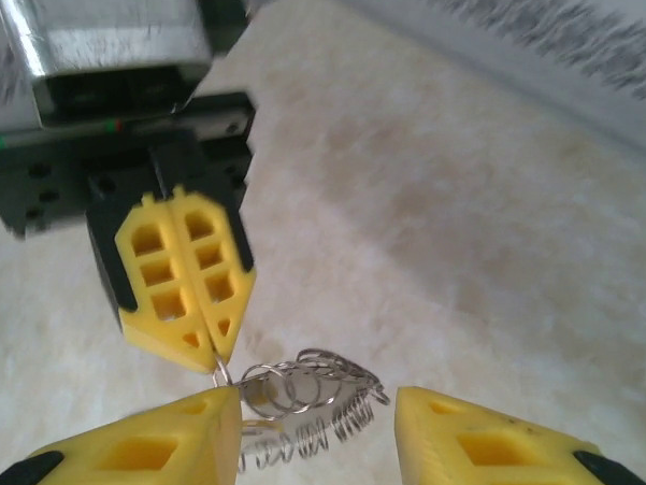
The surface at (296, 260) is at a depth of 0.45 meters.
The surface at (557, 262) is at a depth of 0.41 meters.
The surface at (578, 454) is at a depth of 0.06 meters.
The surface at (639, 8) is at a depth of 0.41 meters.
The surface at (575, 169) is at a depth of 0.47 meters.
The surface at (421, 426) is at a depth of 0.07 meters.
